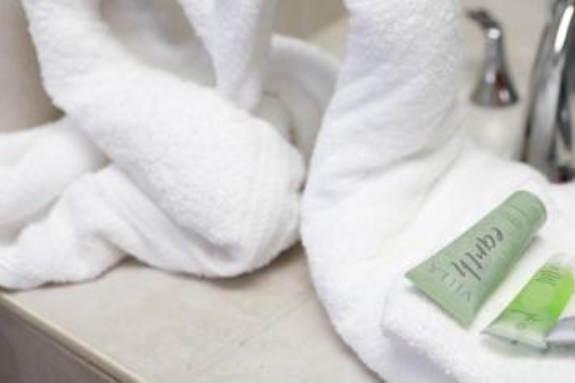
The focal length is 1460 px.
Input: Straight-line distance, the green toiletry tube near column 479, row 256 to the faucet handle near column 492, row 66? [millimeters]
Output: Somewhere around 364 millimetres.
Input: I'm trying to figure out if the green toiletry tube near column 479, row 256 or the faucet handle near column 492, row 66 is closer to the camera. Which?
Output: The green toiletry tube, it seems.
